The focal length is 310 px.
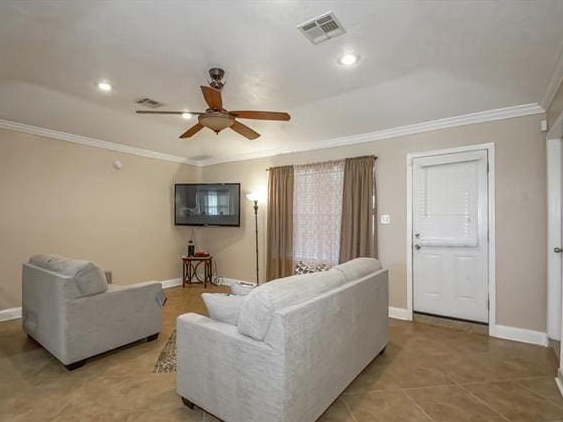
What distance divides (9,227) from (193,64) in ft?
11.2

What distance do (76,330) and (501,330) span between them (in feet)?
14.3

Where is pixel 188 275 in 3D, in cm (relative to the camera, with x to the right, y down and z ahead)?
(-182, 125, 590)

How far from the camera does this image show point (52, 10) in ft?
6.02

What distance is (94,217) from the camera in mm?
4695

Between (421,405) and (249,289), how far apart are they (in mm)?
1482

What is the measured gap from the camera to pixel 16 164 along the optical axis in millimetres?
3881

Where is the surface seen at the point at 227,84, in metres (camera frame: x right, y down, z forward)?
(-0.52, -1.20, 2.89)

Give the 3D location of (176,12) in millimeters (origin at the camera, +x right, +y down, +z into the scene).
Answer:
(-660, -1241, 1886)

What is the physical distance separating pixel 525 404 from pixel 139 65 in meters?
3.94

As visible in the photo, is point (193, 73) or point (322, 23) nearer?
point (322, 23)

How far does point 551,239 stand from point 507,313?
95cm

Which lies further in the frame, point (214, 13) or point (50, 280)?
point (50, 280)

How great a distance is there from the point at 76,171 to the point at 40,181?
0.49 meters

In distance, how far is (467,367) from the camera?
2.84m

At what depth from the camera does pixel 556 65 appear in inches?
101

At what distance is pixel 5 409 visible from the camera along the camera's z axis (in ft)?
6.72

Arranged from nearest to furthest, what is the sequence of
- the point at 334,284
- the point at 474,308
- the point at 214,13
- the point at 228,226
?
the point at 214,13, the point at 334,284, the point at 474,308, the point at 228,226

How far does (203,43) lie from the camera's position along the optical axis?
2226 mm

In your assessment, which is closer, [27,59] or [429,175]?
[27,59]

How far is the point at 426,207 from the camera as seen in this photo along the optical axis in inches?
159

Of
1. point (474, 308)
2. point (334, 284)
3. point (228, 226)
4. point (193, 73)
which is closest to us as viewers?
point (334, 284)

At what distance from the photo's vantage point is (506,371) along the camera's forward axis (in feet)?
9.12
